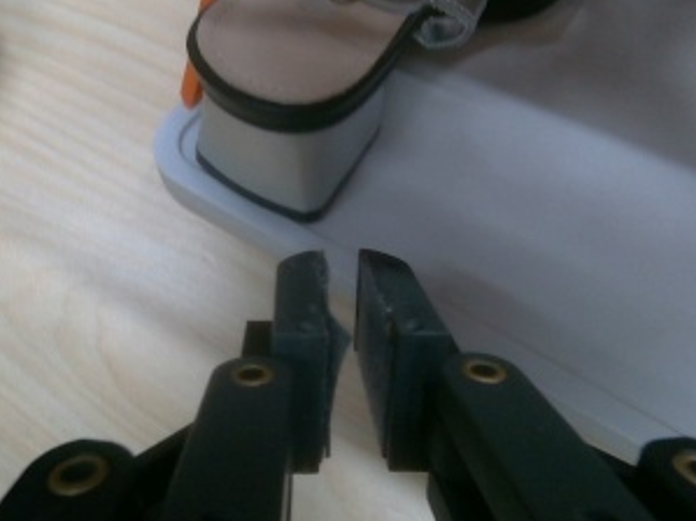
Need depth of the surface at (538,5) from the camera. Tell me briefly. Close to 0.225 metres.
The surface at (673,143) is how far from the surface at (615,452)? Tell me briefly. I get 0.117 metres.
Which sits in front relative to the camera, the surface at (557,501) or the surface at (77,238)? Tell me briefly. The surface at (557,501) is closest.
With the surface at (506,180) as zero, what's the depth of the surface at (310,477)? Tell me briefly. Looks like -0.039 metres.
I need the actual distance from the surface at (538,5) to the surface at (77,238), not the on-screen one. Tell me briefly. It comes to 0.211 metres.
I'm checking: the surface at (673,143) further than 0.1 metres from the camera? Yes.
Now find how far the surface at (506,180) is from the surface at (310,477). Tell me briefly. About 0.119 metres, straight-line.
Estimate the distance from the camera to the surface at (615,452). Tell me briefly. 0.157 metres.
